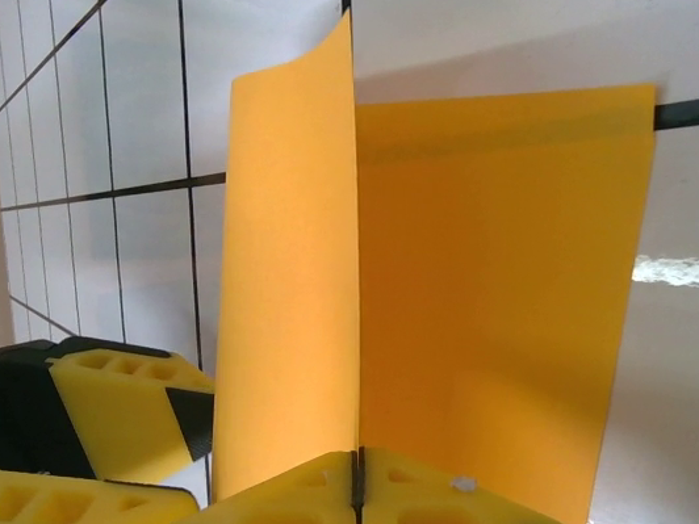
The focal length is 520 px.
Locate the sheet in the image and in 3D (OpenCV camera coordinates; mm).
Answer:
[493, 296], at (31, 7, 110)

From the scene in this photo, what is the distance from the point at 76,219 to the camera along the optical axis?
1.151 ft

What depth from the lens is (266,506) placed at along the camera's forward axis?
0.225 feet

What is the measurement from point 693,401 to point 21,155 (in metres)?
0.545

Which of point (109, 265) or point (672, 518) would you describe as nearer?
point (672, 518)

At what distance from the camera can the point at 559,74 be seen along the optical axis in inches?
3.80

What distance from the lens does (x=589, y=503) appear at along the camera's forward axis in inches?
3.82

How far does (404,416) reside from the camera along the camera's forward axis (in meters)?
0.132

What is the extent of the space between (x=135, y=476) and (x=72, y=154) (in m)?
0.250

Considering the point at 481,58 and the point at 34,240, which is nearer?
the point at 481,58

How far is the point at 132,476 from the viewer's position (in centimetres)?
17.3

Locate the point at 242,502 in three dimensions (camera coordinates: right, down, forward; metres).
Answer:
(-0.015, 0.033, 0.070)

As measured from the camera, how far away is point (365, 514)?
6.6 centimetres

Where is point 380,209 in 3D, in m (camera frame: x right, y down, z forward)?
(0.008, -0.013, 0.133)

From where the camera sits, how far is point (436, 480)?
7.5 centimetres

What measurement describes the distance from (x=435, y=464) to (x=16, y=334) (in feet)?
2.065

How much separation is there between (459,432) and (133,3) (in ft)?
0.786

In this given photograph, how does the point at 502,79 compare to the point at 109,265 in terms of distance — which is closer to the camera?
the point at 502,79
